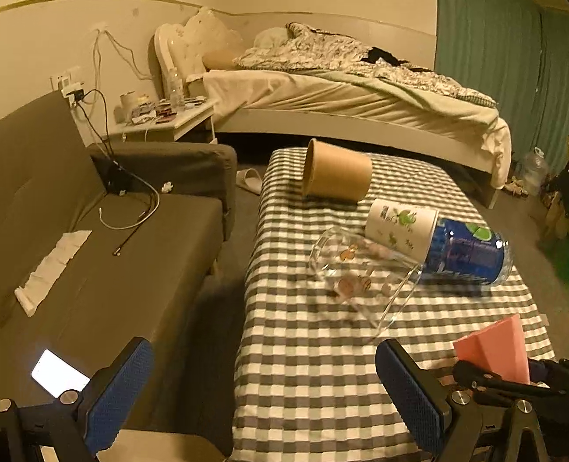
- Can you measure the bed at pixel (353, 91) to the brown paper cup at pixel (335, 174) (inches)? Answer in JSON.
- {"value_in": 45.1}
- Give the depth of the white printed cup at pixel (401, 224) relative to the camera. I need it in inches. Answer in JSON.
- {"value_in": 11.2}
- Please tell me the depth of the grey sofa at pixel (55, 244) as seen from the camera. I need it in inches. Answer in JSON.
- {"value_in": 23.8}
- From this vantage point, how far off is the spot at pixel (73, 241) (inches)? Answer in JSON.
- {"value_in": 24.2}
